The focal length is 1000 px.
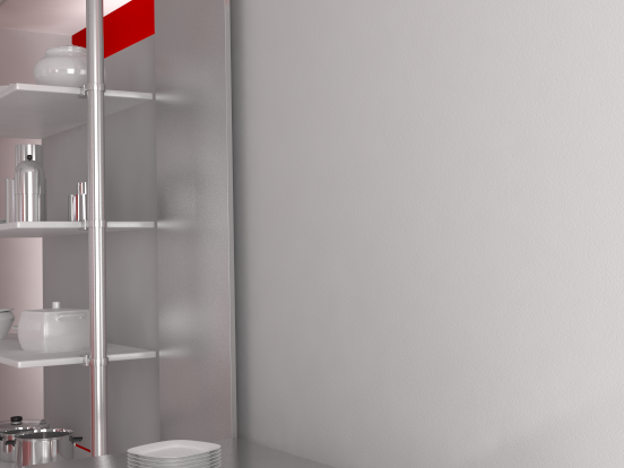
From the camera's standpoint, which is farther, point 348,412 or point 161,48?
point 161,48

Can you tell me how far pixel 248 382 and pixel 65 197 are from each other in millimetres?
2046

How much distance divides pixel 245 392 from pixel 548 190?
1567 millimetres

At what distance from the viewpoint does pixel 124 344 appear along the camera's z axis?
437 cm

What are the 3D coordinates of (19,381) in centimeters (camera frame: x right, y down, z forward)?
(-163, 82, 568)

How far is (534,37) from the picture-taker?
224 cm

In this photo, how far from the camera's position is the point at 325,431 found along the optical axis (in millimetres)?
3005

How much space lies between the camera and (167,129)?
3804 mm

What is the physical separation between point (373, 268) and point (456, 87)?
0.58 meters

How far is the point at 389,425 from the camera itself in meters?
2.73

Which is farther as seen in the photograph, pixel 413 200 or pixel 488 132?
pixel 413 200

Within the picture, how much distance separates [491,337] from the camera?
7.79ft

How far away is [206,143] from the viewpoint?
139 inches

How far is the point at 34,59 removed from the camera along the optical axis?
5.77 m

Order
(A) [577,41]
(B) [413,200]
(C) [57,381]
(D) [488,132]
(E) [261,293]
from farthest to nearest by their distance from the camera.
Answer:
(C) [57,381], (E) [261,293], (B) [413,200], (D) [488,132], (A) [577,41]

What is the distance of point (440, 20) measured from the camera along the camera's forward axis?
2.53m

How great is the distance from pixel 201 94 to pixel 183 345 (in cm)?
91

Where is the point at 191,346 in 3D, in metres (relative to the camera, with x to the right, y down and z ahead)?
(-0.43, 0.40, 3.63)

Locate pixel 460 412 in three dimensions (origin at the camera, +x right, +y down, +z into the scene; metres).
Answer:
(0.37, 0.44, 2.47)

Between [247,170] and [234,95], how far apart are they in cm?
28

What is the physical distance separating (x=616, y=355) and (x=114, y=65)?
3.02m

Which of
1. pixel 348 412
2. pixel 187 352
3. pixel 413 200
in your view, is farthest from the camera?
pixel 187 352

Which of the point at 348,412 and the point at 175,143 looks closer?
the point at 348,412
